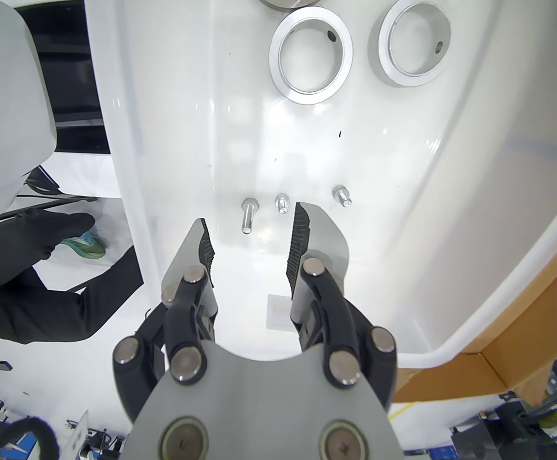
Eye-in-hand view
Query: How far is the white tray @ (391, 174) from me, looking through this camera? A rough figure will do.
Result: Approximately 7 in.
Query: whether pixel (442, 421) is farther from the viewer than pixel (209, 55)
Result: yes
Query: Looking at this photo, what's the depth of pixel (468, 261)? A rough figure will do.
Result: The depth is 7 in.
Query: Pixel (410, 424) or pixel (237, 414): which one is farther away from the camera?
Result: That's pixel (410, 424).
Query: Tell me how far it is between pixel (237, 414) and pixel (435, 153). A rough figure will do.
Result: Approximately 8 in.
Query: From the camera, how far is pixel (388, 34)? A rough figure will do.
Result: Roughly 4 in from the viewpoint.
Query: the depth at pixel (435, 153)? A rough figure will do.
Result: It's 6 in away.
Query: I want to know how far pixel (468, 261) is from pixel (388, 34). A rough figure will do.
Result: The distance is about 7 in.
